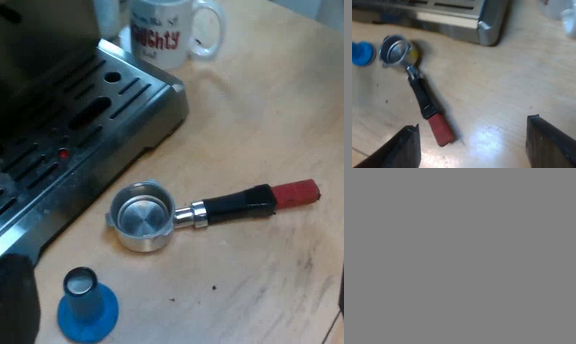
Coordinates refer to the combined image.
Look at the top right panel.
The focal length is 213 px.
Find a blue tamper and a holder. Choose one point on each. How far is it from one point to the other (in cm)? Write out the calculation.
Blue tamper: at (361, 53), depth ≈ 39.9 cm
Holder: at (394, 51), depth ≈ 38.3 cm
Gap across the image ≈ 6.5 cm
Depth gap = 39.9 − 38.3 = 1.6 cm
Distance = √(gap across the image² + depth gap²) = √(6.5² + 1.6²) = 6.7 cm
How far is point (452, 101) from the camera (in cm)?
35.2
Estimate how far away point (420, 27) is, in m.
0.376
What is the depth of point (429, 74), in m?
0.375
